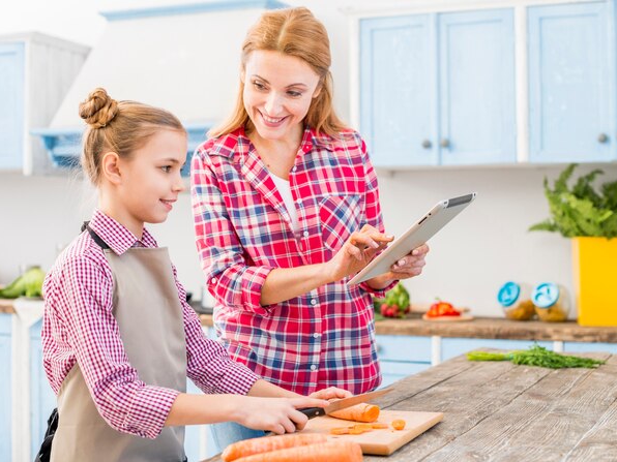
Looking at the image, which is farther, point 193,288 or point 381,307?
point 193,288

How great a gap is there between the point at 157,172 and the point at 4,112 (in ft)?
11.3

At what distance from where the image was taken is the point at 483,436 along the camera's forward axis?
5.04 feet

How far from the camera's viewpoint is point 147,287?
64.2 inches

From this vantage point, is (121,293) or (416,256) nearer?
(121,293)

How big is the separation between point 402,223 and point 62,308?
9.95 ft

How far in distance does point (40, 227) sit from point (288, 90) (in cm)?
355

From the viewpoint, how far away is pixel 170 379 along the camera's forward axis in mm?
1646

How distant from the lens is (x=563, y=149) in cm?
380

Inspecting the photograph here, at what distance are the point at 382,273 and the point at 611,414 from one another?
522mm

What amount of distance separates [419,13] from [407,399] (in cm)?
247

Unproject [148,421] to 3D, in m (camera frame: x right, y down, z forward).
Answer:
(-0.25, 0.30, 1.47)

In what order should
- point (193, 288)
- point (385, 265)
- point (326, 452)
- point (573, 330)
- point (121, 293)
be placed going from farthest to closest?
point (193, 288) → point (573, 330) → point (385, 265) → point (121, 293) → point (326, 452)

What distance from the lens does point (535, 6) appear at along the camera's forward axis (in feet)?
12.5

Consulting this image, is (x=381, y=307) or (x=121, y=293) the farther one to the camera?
(x=381, y=307)

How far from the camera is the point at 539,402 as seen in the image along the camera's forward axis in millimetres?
1834

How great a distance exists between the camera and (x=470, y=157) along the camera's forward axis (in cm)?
393

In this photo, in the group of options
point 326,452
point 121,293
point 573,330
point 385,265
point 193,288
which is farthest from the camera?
point 193,288

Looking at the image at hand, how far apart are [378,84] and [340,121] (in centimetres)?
192

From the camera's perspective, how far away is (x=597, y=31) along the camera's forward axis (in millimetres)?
3749

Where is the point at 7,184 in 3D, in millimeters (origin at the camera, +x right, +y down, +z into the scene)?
(-1728, -268, 5315)

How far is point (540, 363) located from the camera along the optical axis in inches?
90.8

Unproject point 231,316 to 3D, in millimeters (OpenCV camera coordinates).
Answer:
(-170, 189, 2042)
